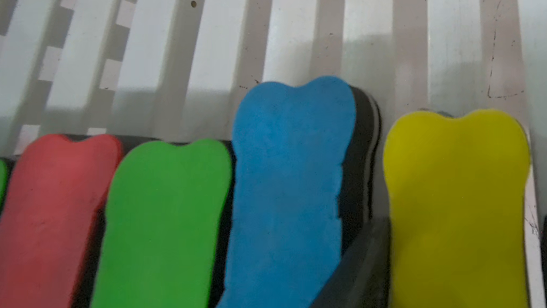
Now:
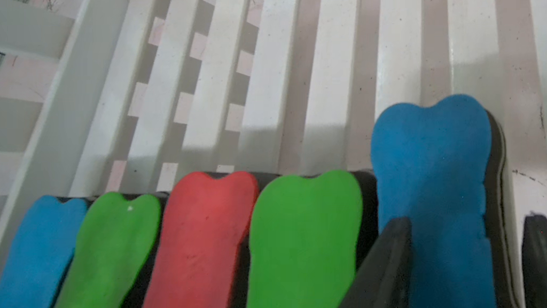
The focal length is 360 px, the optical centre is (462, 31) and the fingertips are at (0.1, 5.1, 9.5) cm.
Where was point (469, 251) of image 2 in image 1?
[320, 231]
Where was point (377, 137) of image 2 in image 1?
[242, 116]
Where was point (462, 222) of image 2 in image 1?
[316, 203]
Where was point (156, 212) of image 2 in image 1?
[1, 176]
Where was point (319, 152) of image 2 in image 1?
[201, 116]
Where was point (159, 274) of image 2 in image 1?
[2, 240]
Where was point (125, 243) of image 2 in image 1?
out of view
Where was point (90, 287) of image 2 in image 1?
out of view
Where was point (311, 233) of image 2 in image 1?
[175, 199]
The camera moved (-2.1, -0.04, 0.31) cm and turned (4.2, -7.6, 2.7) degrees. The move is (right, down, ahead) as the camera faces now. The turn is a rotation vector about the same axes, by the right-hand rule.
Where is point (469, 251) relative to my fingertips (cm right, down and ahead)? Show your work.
Same point in image 1: (320, 231)
Lens distortion: small
Corrected for the turn = (320, 231) rotated by (-4.2, 7.6, -2.7) degrees = (378, 263)
Disparity in x = 378 - 469 = -91 px
Pixels from centre = 378 - 462 = -84 px
Depth = (focal length * move right - pixels from centre * move ahead) / disparity = (360 * (-2.1) - (-84) * 0.31) / (-91) = (-756 - (-26.04)) / (-91) = -729.96 / (-91) = 8.0 cm
Right of the camera ≈ 0.1 cm
Down from the camera ≈ 4.6 cm
Offset = (right, down, depth) - fingertips = (0.1, 4.6, 8.0) - (0.1, 5.1, 9.5) = (0.0, -0.5, -1.5) cm
Between the fingers? maybe
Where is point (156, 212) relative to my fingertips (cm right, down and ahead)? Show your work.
Same point in image 1: (1, 176)
Lens distortion: small
Corrected for the turn = (1, 176) rotated by (-4.2, 7.6, -2.7) degrees = (104, 203)
Disparity in x = 104 - 156 = -52 px
Pixels from centre = 104 - 462 = -358 px
Depth = (focal length * move right - pixels from centre * move ahead) / disparity = (360 * (-2.1) - (-358) * 0.31) / (-52) = (-756 - (-110.98)) / (-52) = -645.02 / (-52) = 12.4 cm
Right of the camera ≈ -10.6 cm
Down from the camera ≈ 5.9 cm
Offset = (right, down, depth) - fingertips = (-10.6, 5.9, 12.4) - (0.1, 5.1, 9.5) = (-10.7, 0.8, 2.9) cm
Between the fingers? no
